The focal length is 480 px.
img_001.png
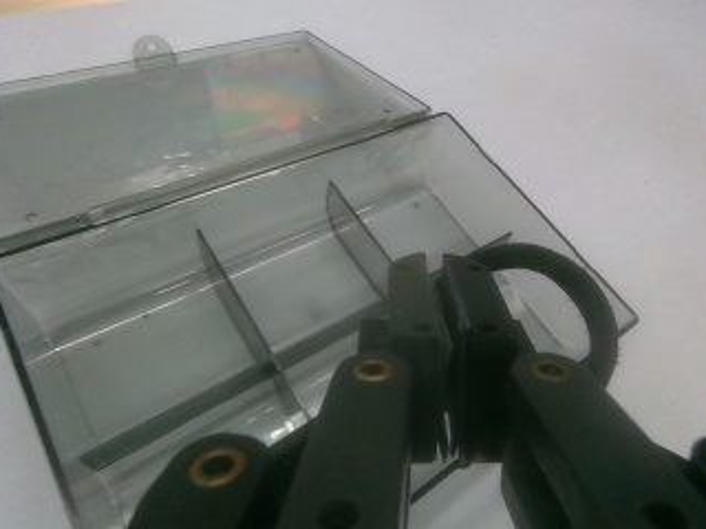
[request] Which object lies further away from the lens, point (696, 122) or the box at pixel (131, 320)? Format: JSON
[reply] {"answer": "point (696, 122)"}
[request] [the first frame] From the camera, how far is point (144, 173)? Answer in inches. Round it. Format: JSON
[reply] {"answer_in": 9}
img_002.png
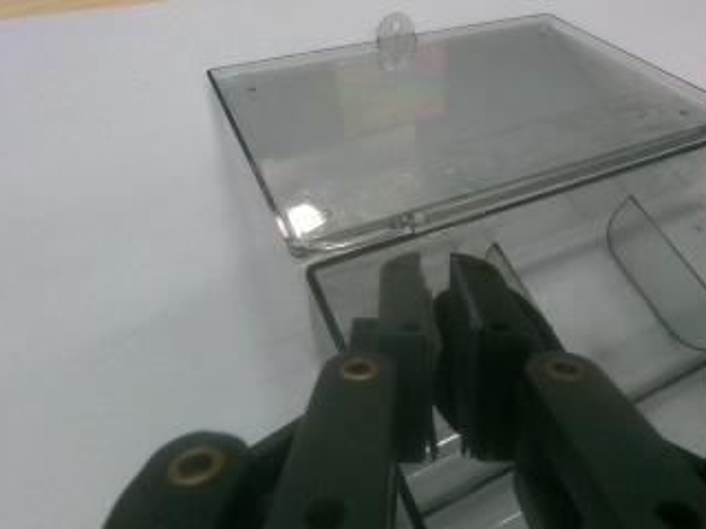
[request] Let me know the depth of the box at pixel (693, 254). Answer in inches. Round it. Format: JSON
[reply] {"answer_in": 7}
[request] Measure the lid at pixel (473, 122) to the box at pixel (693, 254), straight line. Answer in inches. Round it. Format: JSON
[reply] {"answer_in": 4}
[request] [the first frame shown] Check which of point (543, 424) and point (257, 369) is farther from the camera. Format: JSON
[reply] {"answer": "point (257, 369)"}
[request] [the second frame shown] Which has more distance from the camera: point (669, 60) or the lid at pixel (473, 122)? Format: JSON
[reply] {"answer": "point (669, 60)"}
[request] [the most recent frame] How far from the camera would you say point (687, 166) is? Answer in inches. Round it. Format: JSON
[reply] {"answer_in": 6}
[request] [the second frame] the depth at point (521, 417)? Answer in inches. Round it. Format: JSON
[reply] {"answer_in": 3}
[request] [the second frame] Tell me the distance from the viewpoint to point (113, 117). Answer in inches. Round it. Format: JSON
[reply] {"answer_in": 8}
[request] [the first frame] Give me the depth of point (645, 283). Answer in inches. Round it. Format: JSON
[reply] {"answer_in": 10}
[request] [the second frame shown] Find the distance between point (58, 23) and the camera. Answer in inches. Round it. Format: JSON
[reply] {"answer_in": 9}
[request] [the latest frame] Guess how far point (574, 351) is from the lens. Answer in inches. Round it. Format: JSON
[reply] {"answer_in": 6}
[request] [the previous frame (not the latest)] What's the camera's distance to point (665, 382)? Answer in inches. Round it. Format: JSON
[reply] {"answer_in": 8}
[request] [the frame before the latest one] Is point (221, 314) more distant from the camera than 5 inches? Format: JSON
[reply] {"answer": true}
